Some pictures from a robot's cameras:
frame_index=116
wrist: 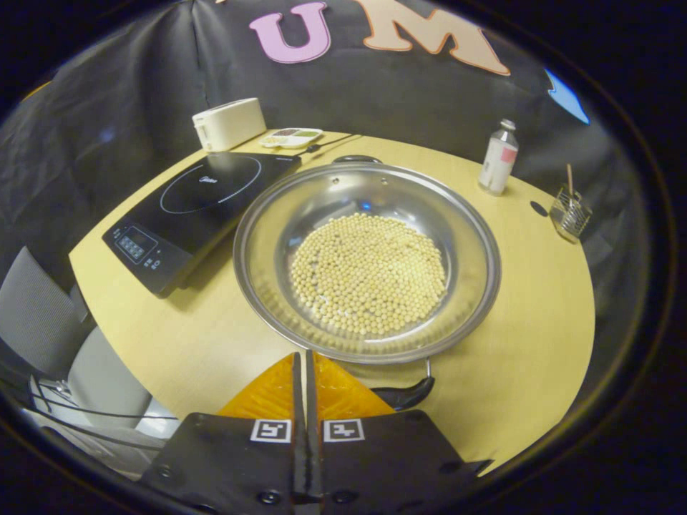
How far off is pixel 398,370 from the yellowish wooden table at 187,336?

Approximately 217 millimeters

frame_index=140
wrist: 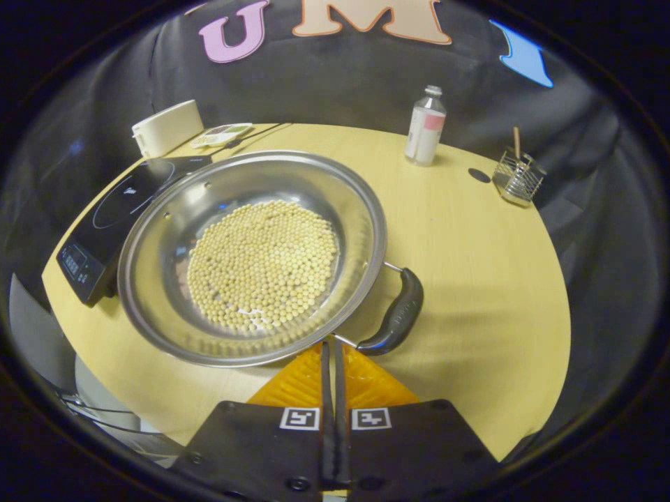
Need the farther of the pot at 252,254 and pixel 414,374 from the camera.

The pot at 252,254

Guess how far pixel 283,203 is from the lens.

Approximately 287 millimeters

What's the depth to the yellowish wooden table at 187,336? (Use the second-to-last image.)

Approximately 185 millimeters

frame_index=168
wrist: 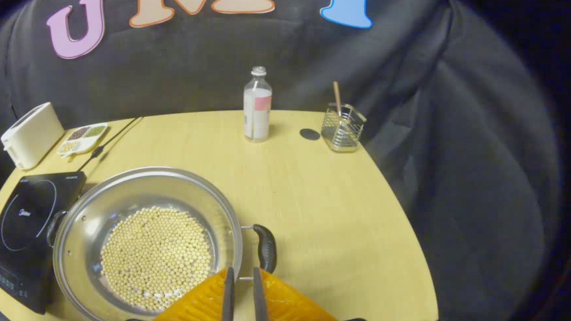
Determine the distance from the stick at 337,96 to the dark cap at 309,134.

Approximately 147 millimeters

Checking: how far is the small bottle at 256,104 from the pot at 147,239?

Approximately 367 millimeters

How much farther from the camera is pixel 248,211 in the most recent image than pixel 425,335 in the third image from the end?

142 millimeters

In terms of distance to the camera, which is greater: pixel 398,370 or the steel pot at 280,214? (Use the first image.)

The steel pot at 280,214

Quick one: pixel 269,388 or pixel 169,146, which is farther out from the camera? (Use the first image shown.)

Pixel 169,146

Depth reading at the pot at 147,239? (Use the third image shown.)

Approximately 248 millimeters

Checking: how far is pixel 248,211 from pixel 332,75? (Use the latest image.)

Approximately 505 millimeters

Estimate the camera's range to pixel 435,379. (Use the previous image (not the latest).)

Approximately 166 millimeters

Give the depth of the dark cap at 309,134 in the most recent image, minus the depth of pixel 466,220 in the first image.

338 millimeters

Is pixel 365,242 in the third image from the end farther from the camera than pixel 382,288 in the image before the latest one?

Yes

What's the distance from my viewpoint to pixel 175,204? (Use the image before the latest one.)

Approximately 224 millimeters

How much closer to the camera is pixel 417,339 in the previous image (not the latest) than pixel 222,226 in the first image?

42 millimeters

